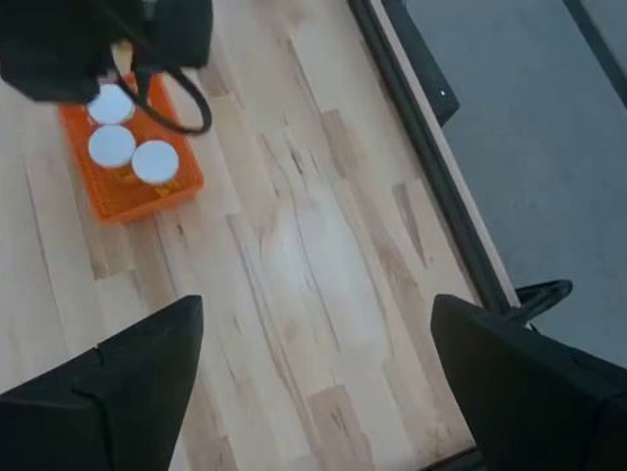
(1) How far apart sideways are the gripper tips and the orange basket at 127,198, and in what direction?
Solution: Left: 18 centimetres
(2) side-to-side offset of the white cap at 112,139 from fingertips
Solution: Left: 18 centimetres
(3) How far must the end effector move forward until its tips are level with the orange basket?
Solution: About 37 centimetres
